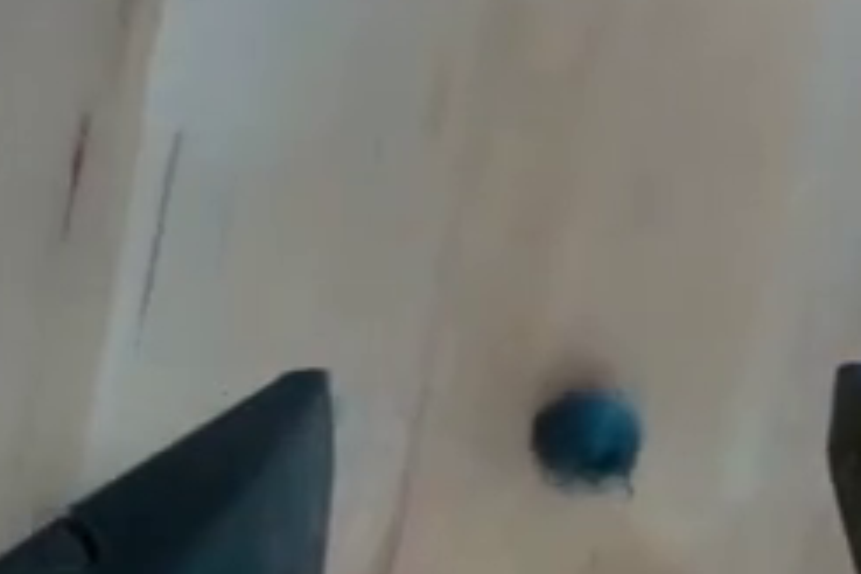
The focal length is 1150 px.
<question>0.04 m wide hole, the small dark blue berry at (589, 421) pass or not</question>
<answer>yes</answer>
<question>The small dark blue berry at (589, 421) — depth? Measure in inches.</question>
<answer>6.5</answer>
